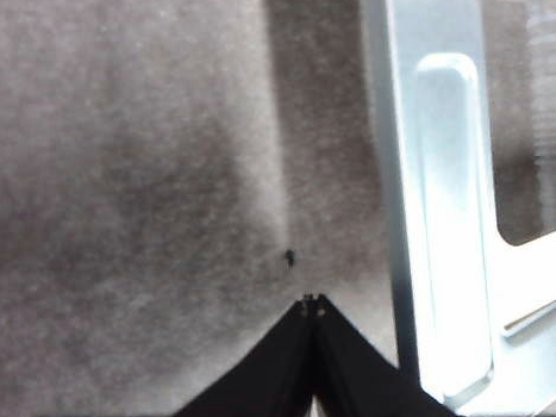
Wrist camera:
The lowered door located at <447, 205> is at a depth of 4.5 inches.
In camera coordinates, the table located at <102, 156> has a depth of 4.5 inches.
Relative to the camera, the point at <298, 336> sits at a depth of 4.2 inches.
